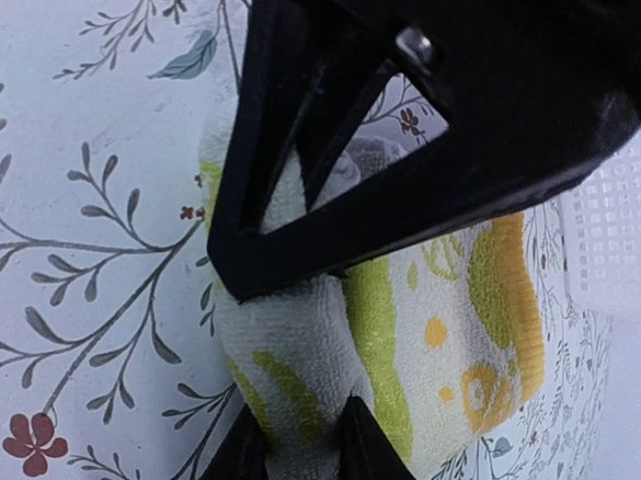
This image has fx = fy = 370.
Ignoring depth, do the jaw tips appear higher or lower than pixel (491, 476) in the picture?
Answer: The jaw tips are higher in the picture.
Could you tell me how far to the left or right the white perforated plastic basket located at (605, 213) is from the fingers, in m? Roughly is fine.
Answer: Close to 0.22 m to the right.
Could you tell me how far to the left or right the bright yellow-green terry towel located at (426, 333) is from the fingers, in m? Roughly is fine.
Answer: Close to 0.04 m to the right.
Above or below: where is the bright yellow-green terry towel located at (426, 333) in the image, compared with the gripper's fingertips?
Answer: In the image, the bright yellow-green terry towel located at (426, 333) is above the gripper's fingertips.
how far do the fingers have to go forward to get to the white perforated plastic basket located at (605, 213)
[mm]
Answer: 127 mm in the pointing direction.
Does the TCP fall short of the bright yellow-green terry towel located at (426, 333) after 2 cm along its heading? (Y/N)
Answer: Y
